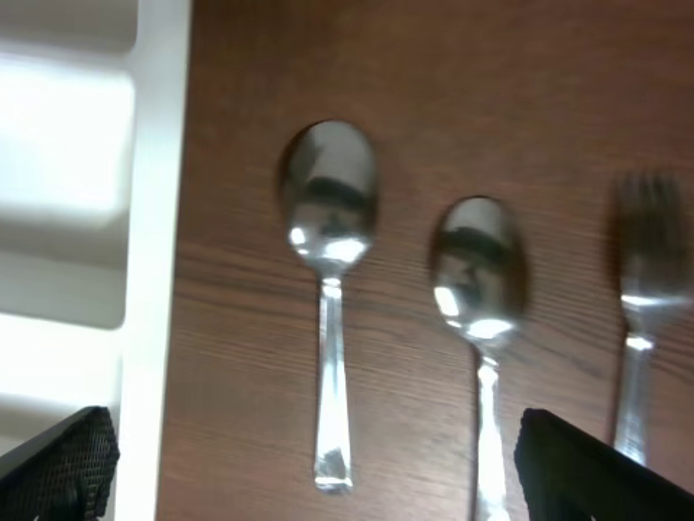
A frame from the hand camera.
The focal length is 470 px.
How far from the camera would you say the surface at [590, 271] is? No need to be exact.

22 cm

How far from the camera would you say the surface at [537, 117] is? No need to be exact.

21 cm

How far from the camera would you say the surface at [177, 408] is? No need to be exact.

24 cm

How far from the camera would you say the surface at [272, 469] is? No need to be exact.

25 cm

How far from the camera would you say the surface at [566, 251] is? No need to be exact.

22 cm

